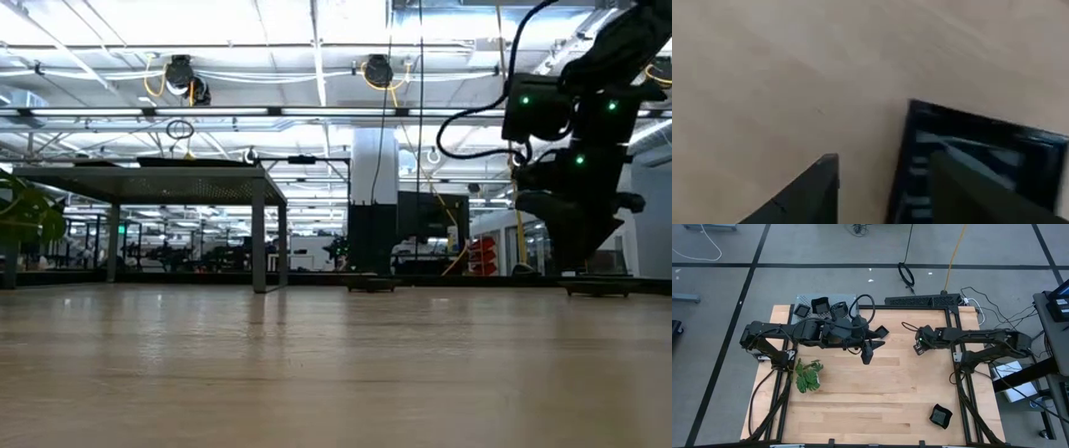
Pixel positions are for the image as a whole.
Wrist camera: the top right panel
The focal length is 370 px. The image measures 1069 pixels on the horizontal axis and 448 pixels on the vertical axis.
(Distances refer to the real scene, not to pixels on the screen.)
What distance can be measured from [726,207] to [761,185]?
15 millimetres

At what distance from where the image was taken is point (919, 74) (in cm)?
15.0

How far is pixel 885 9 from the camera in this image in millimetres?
148

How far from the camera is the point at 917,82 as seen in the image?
0.149 metres

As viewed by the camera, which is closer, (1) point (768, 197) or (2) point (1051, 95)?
(1) point (768, 197)

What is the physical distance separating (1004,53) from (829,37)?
0.073 m

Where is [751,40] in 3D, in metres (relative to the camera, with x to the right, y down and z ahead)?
(-0.046, -0.027, 0.138)

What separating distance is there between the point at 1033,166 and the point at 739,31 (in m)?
0.124

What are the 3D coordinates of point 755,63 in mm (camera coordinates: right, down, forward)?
(-44, -18, 138)

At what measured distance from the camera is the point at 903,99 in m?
0.148

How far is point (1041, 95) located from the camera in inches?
6.27

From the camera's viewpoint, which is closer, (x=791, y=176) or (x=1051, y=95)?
(x=791, y=176)

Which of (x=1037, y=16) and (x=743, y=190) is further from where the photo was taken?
(x=1037, y=16)

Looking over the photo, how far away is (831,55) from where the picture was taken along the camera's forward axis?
143 millimetres

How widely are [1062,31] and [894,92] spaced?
3.08 inches

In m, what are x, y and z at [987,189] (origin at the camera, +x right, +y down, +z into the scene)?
(0.025, 0.017, 0.081)

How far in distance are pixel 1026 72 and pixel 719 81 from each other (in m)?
0.124

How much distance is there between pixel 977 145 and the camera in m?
0.144

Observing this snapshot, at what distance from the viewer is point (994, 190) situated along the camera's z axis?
0.265 feet

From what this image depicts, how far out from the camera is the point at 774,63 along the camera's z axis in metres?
0.139

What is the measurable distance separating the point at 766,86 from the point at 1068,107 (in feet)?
0.413
